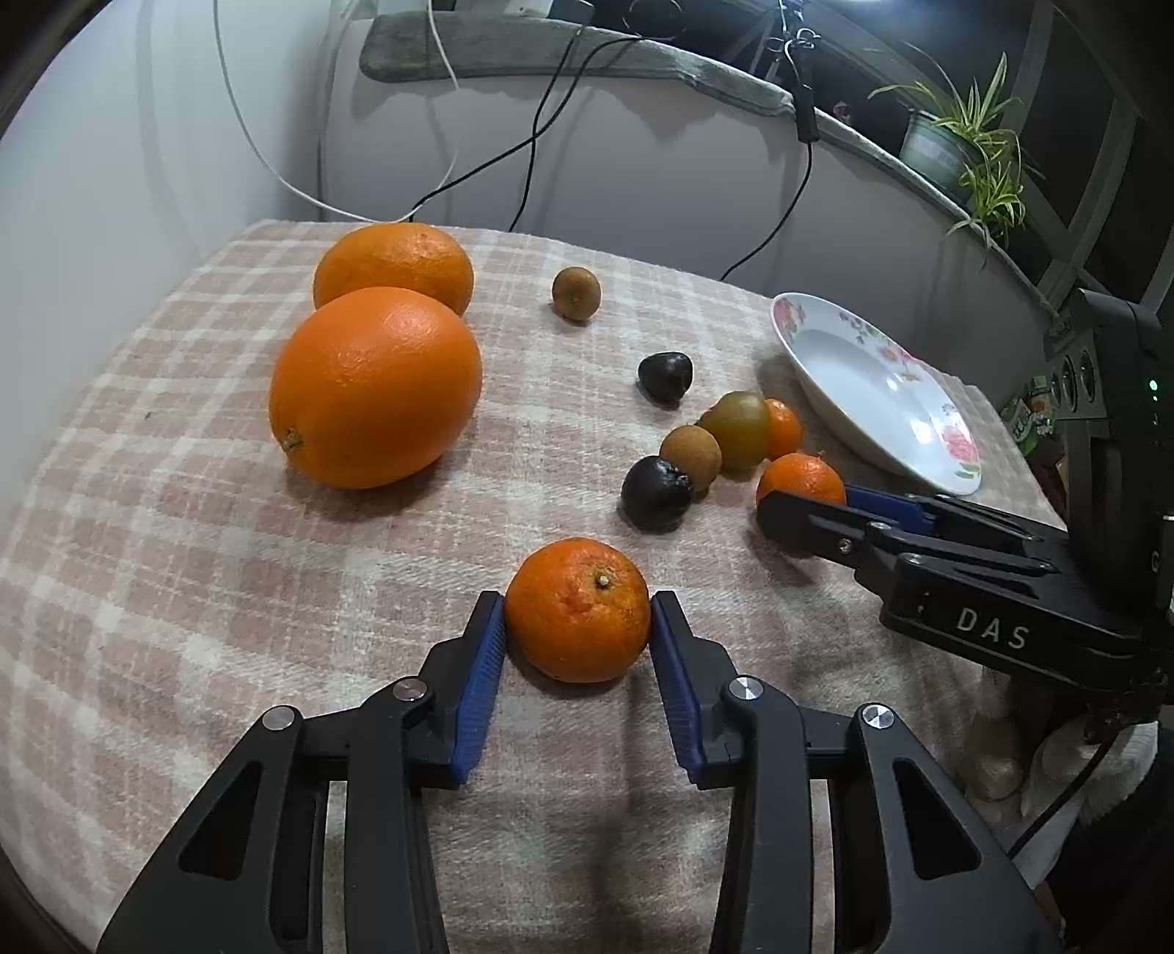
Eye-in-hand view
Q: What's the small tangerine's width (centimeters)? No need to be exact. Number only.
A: 4
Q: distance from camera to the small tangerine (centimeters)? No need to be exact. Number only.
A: 10
